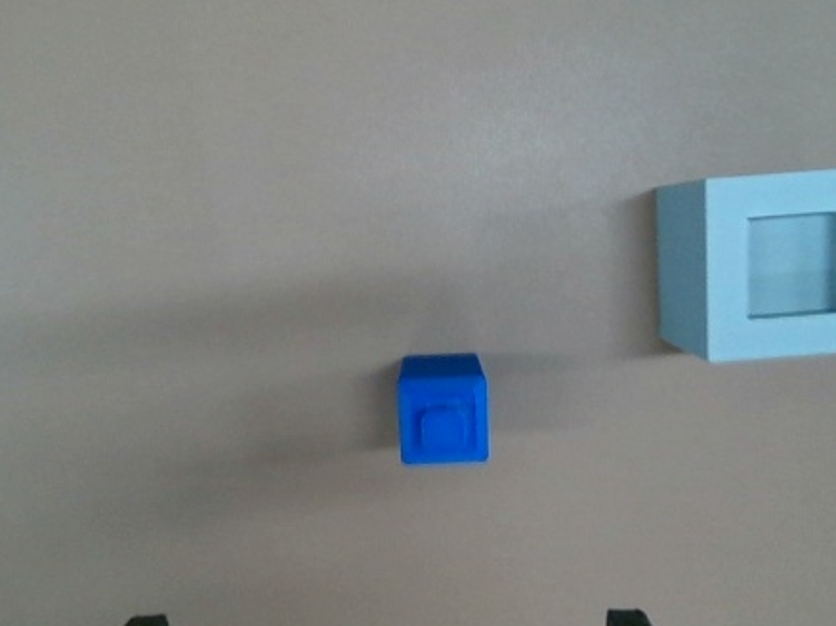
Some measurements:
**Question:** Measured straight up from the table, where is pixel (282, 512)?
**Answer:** 0.000 meters

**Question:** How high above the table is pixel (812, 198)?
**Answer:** 0.080 meters

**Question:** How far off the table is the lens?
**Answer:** 0.429 meters

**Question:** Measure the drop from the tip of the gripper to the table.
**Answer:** 0.284 meters

